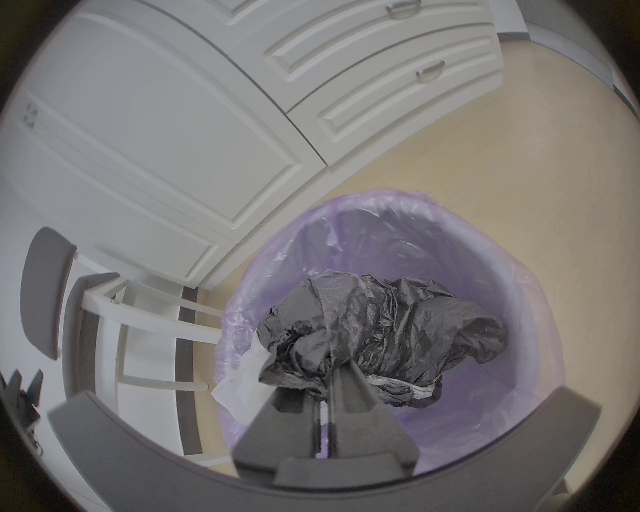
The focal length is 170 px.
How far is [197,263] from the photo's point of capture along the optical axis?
1.970 ft

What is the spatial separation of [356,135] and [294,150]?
0.560 feet

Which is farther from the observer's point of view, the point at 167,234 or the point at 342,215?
the point at 167,234

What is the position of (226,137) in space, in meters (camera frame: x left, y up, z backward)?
(0.217, 0.276, -0.322)

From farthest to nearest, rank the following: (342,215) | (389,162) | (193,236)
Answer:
1. (193,236)
2. (389,162)
3. (342,215)

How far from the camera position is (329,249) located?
5.88 inches

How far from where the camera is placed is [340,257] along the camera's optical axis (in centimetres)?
14.9

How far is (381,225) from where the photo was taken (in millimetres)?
116

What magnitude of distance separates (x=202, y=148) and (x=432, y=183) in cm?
55.0

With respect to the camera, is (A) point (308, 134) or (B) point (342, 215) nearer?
(B) point (342, 215)

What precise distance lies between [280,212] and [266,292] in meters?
0.429

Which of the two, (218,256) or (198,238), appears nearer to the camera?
(198,238)

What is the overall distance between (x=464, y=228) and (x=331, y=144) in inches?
17.11

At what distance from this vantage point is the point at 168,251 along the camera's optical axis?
51.0 cm

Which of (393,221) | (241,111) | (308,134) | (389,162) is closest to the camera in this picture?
(393,221)

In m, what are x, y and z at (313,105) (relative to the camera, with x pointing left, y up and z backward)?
(0.016, 0.344, -0.317)

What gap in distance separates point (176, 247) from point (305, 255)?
2.021 ft

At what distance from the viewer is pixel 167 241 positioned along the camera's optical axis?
47.9 cm

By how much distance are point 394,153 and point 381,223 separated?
0.467 metres

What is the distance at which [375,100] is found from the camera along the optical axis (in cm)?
32.7

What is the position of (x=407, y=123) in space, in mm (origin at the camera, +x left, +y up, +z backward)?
(-254, 386, -394)

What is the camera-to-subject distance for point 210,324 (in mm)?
673

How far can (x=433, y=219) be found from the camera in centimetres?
8.7
